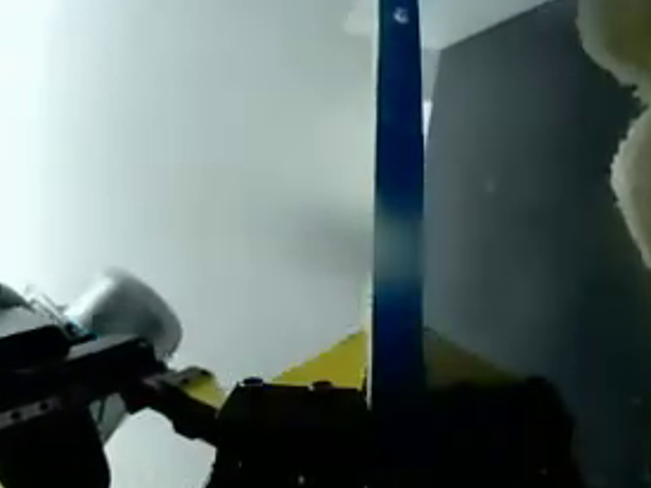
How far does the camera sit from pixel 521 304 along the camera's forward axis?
370 millimetres

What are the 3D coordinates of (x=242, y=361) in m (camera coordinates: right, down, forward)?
(-0.301, 0.423, 1.749)

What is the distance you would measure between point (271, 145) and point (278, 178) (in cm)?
10.8

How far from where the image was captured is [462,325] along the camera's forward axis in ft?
1.60

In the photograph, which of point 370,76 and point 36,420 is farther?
point 370,76

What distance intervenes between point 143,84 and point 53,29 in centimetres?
40.9

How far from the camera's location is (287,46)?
1469 mm

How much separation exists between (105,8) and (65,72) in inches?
10.00

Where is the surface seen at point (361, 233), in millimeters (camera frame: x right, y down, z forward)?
(116, -35, 1643)

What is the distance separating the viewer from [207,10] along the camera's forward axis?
1.43m

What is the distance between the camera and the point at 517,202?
1.290 ft

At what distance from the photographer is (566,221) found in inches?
12.35

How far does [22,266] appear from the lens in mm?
1610

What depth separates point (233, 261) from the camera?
1651mm

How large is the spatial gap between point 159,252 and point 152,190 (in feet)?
0.68

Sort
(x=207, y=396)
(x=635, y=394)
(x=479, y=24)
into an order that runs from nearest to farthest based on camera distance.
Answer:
1. (x=207, y=396)
2. (x=635, y=394)
3. (x=479, y=24)

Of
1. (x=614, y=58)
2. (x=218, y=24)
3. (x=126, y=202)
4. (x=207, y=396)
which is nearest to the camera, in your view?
(x=614, y=58)

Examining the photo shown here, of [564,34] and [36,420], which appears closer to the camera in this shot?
[36,420]

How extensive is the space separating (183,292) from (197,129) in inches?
21.67

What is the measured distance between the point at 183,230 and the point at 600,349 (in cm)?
149.9

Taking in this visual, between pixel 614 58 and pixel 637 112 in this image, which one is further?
pixel 637 112

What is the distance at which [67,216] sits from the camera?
1586 mm

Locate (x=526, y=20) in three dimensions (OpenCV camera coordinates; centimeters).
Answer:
(17.8, -19.8, 38.8)
